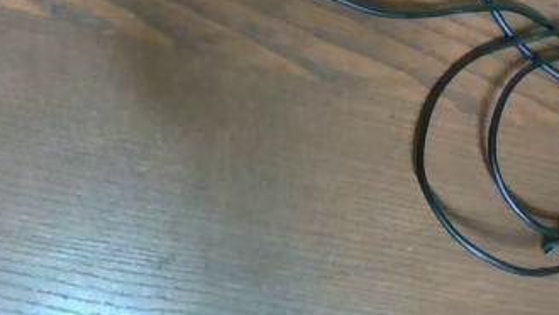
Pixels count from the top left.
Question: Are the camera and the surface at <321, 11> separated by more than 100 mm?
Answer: yep

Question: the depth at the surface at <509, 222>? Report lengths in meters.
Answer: 0.318 m

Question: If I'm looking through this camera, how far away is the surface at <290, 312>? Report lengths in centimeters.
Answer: 29.4 cm

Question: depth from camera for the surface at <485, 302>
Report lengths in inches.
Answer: 12.4 in

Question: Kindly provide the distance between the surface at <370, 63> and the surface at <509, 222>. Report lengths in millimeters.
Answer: 126 mm

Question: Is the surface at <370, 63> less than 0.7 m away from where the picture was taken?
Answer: yep

